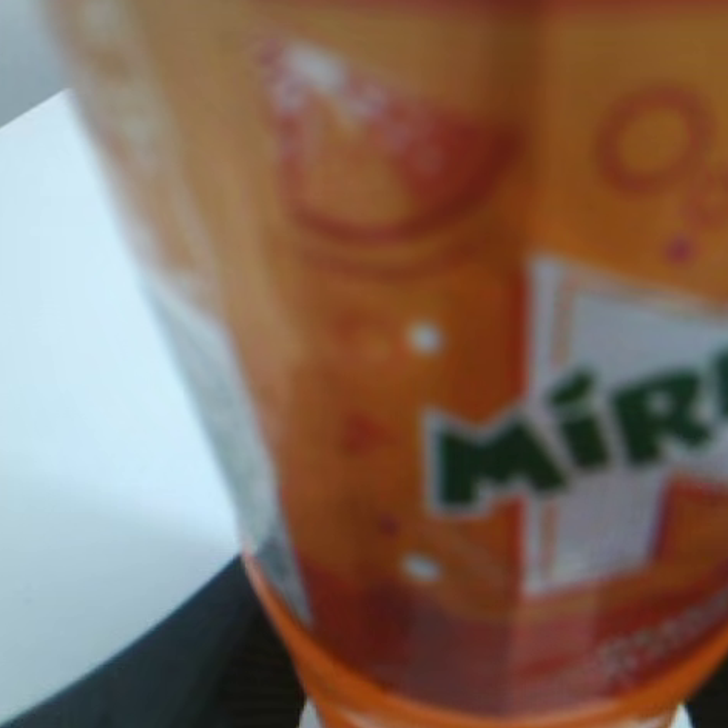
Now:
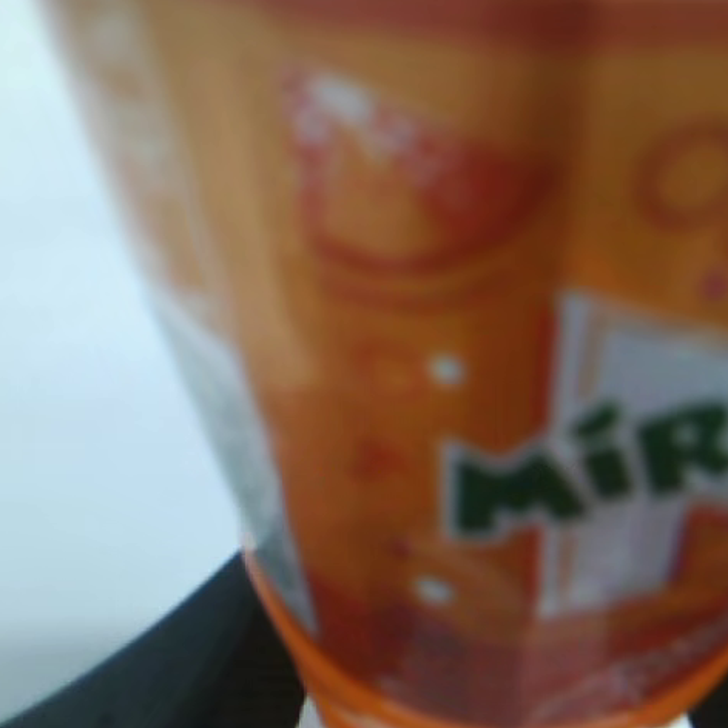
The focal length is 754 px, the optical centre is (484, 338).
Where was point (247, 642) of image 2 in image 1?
on the gripper
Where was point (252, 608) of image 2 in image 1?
on the gripper
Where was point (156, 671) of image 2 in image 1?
on the gripper
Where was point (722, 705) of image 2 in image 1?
on the gripper
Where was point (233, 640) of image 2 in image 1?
on the gripper
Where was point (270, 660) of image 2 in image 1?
on the gripper
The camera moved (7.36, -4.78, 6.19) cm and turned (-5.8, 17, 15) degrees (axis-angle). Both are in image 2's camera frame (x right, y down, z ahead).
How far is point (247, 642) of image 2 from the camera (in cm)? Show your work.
In image 1: it moves with the camera, so can't triangulate
Estimated depth: about 7.9 cm
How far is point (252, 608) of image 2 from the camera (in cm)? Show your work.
In image 1: it moves with the camera, so can't triangulate
Estimated depth: about 8.5 cm
